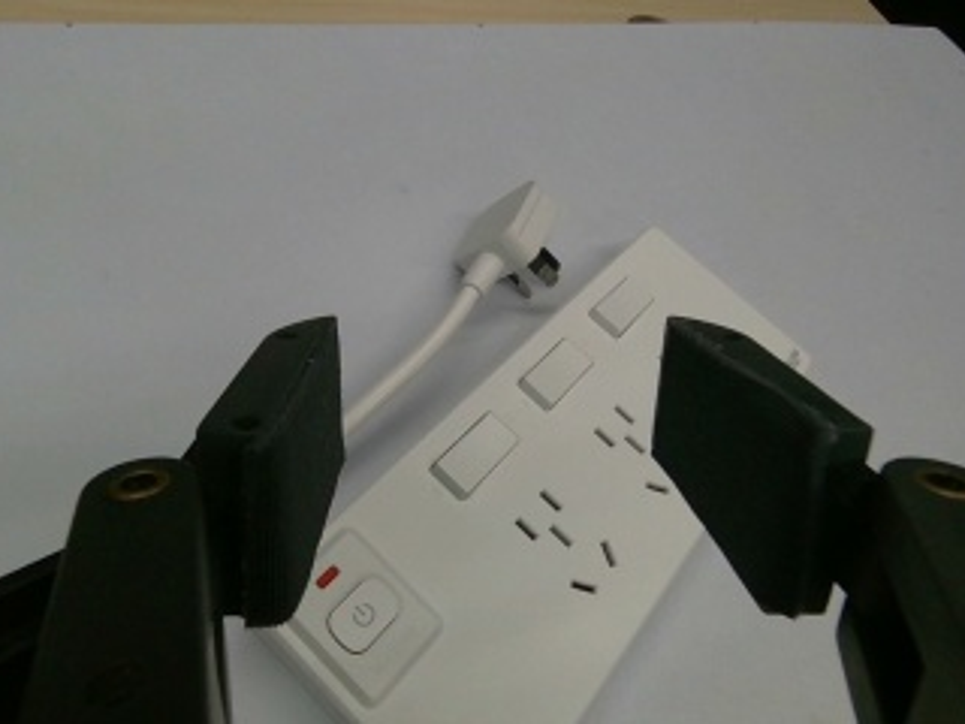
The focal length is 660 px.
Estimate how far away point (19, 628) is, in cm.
6.4
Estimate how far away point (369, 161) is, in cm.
28.6
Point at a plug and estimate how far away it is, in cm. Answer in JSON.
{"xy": [511, 230], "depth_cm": 24.1}
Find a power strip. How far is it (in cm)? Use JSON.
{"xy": [502, 556], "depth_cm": 19.2}
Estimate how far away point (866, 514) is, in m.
0.075
